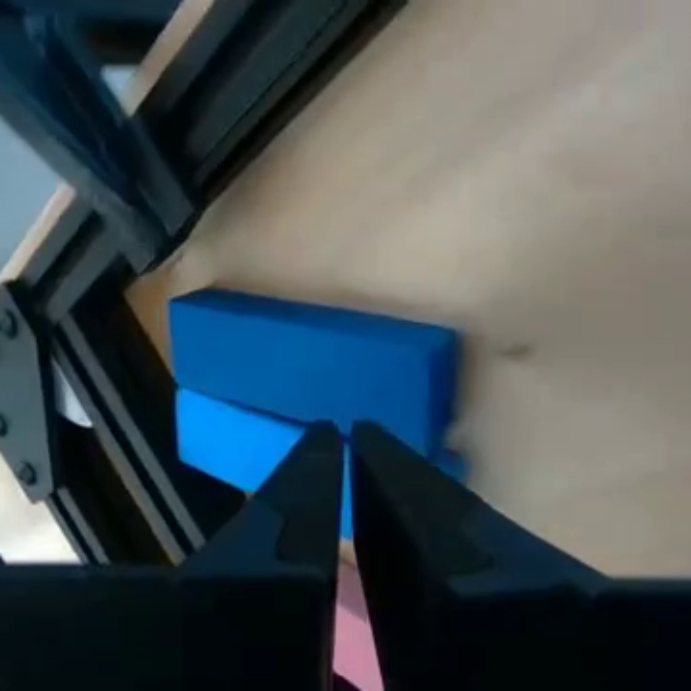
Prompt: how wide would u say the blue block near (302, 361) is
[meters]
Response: 0.027m

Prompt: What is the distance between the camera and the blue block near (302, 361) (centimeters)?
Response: 13.9cm

